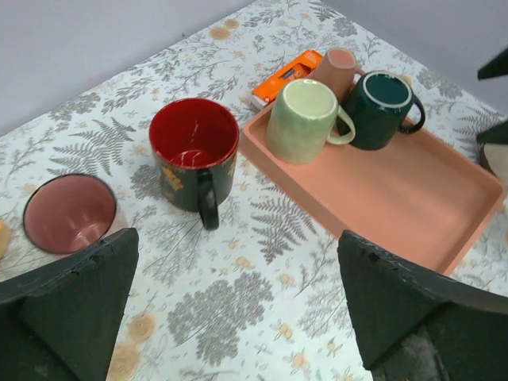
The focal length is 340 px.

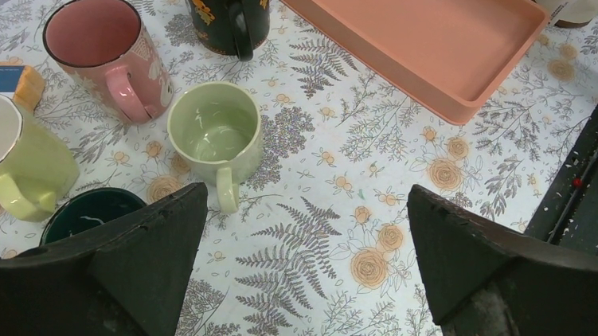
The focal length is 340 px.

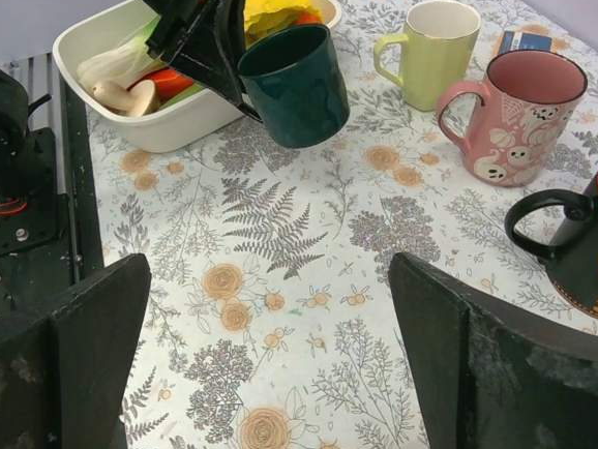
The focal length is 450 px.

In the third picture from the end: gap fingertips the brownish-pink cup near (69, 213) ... 28cm
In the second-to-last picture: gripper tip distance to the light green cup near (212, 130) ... 28cm
